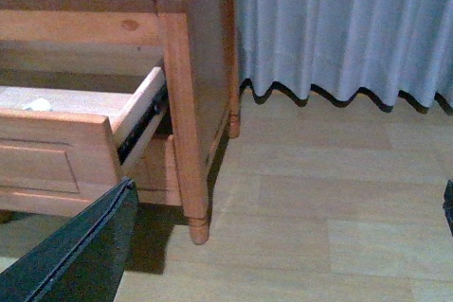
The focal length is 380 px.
What is the lateral distance, with direction, from the gripper tips to the drawer @ column 71, row 149? Measure in centimeters. Leave out the unit. Positive means left. -> +19.3
Measured only along the gripper's pointing direction, how far away from the fingertips is the drawer @ column 71, row 149? Measure in centimeters. Leave out the unit. -> 22.5
